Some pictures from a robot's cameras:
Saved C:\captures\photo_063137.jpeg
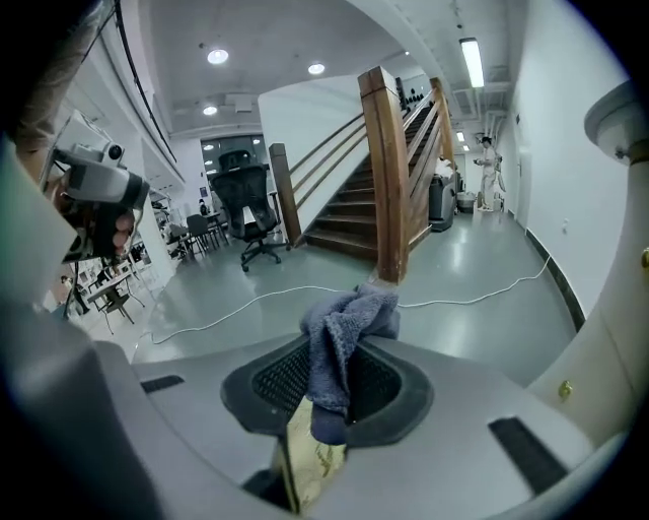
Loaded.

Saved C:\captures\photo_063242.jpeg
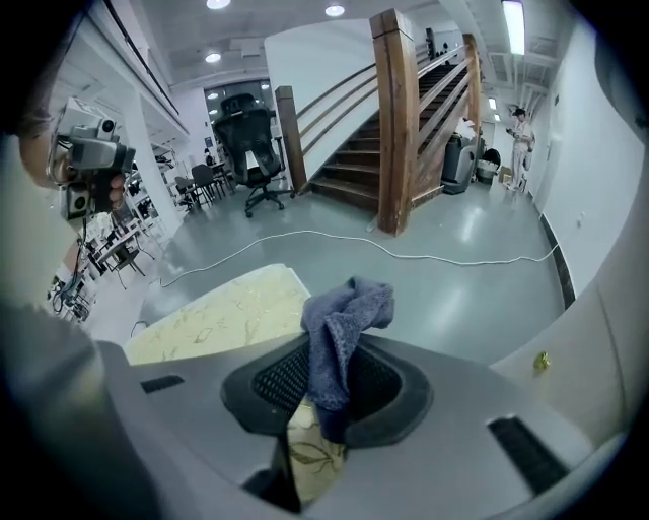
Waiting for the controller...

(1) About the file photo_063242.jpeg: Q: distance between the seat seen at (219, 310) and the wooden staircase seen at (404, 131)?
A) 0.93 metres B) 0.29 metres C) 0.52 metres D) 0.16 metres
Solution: A)
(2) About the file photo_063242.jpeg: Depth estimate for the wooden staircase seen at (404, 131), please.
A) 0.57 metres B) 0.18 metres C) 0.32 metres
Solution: A)
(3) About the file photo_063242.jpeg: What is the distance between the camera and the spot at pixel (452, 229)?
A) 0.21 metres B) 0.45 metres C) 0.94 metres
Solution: C)
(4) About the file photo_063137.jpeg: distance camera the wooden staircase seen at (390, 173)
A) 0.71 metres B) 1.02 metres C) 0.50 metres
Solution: A)
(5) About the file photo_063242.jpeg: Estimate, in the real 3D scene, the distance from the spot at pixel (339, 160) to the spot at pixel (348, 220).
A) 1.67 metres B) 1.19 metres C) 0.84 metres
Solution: B)
